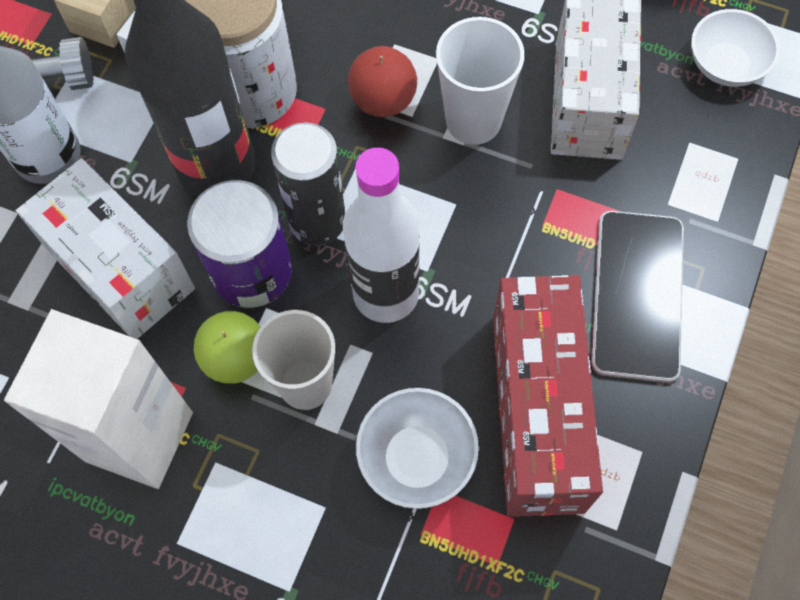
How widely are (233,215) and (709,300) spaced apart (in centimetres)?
42.7

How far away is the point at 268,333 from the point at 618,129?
1.199ft

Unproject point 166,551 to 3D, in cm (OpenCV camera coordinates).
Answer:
(-19.2, 20.7, 85.4)

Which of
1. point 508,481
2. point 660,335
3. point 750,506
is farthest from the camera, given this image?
point 750,506

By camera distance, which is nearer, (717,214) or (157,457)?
(157,457)

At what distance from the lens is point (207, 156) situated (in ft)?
2.956

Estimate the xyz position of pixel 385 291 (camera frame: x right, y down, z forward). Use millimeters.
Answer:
(-12, -7, 856)

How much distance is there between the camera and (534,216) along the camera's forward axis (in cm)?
96.2

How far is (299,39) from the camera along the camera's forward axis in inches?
40.86

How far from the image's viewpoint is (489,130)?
967mm

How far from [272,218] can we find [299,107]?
20.6 cm

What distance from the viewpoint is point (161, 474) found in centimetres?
86.7

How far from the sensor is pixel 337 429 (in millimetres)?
890

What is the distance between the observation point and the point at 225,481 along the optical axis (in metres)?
0.875

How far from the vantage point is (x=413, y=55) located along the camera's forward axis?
3.376 feet

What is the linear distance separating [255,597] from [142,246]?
0.303 metres

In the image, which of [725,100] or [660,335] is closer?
[660,335]

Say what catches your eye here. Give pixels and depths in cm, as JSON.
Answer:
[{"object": "phone", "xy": [638, 297], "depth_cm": 92.2}, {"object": "cup", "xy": [478, 65], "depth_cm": 96.4}]
